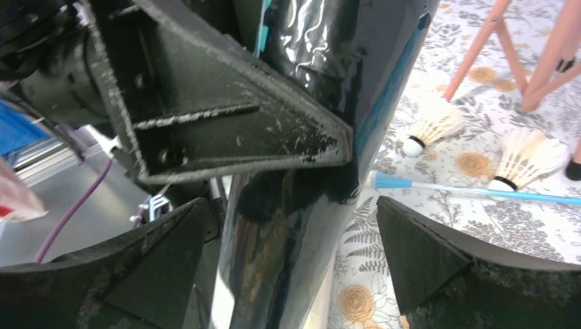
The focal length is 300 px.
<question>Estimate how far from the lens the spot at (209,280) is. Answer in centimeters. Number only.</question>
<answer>40.0</answer>
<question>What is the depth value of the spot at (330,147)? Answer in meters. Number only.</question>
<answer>0.101</answer>
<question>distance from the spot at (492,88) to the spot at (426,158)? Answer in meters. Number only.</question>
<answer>0.168</answer>
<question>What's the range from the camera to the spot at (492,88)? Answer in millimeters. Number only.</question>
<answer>455</answer>
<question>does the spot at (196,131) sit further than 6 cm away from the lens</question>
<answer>yep</answer>
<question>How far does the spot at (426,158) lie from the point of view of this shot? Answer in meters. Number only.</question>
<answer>0.416</answer>
